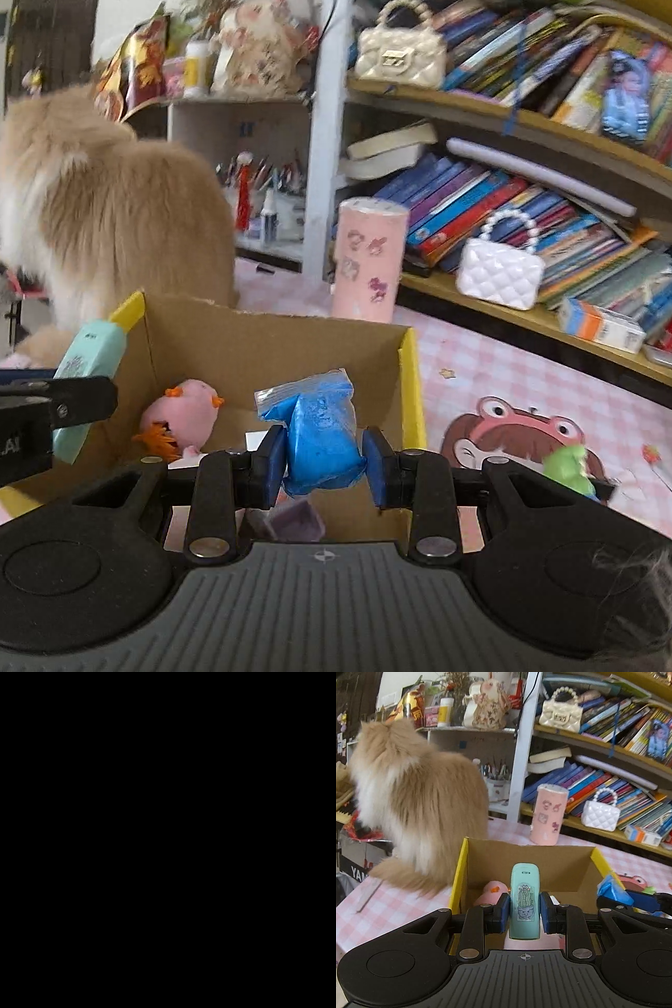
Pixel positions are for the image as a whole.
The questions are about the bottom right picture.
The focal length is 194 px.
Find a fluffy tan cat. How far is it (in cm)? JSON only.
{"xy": [415, 796], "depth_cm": 29.2}
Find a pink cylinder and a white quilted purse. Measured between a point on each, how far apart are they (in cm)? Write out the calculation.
Pink cylinder: pixel (548, 815), depth: about 51.4 cm
White quilted purse: pixel (601, 814), depth: about 61.2 cm
Difference across the image: about 19.6 cm
Depth difference = 61.2 - 51.4 = 9.8 cm
Straight-line distance = sqrt(difference across the image^2 + depth difference^2) = sqrt(19.6^2 + 9.8^2) = 21.9 cm
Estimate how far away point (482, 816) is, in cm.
40.2
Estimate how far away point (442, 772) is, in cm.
31.0
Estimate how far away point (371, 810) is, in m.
0.265
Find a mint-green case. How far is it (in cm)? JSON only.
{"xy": [525, 899], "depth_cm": 14.5}
